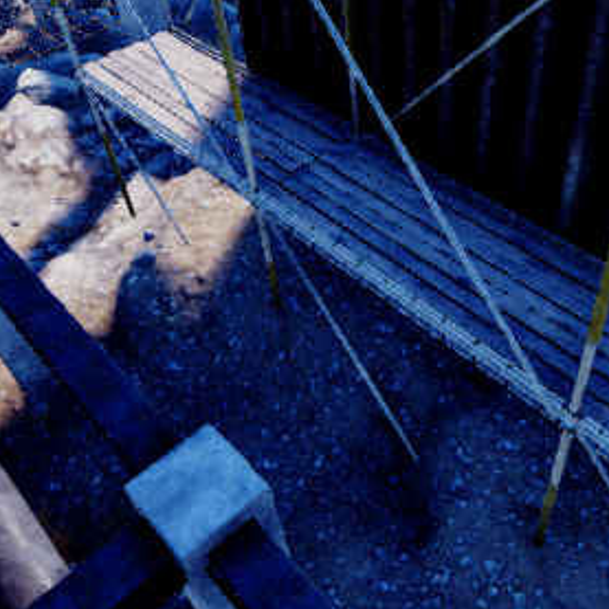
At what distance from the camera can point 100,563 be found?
163 inches

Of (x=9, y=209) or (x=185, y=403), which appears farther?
(x=9, y=209)

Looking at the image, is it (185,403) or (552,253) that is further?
(185,403)

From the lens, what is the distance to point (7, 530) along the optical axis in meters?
7.38

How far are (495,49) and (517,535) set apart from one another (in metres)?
4.69

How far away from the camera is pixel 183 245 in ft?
33.7

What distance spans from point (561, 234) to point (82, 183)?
9.57 metres

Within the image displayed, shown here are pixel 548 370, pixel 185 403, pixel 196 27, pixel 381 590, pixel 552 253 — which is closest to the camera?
pixel 548 370

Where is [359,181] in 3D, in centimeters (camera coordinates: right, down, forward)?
(62, -134, 750)

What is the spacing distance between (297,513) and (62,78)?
1180 centimetres

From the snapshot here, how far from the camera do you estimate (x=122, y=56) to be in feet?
32.8

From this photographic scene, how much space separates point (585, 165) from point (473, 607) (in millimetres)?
4267

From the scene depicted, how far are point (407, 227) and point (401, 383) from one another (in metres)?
2.13

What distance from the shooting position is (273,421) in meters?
8.52

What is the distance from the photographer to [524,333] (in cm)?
583

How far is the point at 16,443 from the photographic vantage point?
30.9 feet

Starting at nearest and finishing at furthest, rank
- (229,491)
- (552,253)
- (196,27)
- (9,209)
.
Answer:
(229,491) < (552,253) < (9,209) < (196,27)

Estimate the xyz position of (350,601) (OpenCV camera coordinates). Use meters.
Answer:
(0.50, 2.92, 7.17)

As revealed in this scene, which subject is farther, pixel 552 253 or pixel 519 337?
pixel 552 253

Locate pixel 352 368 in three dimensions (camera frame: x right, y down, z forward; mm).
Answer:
(608, 732, 8363)

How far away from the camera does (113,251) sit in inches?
433

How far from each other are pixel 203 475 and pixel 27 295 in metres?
2.37

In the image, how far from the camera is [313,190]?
748 centimetres
